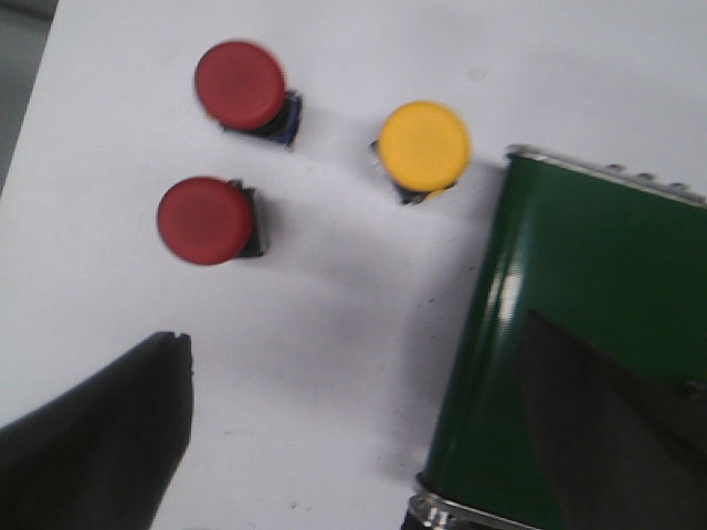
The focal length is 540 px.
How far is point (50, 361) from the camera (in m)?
0.296
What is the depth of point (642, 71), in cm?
30.1
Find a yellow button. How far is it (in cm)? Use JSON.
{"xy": [423, 140], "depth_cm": 22.4}
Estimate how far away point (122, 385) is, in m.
0.084
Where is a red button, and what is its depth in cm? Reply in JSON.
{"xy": [239, 80], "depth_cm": 22.5}
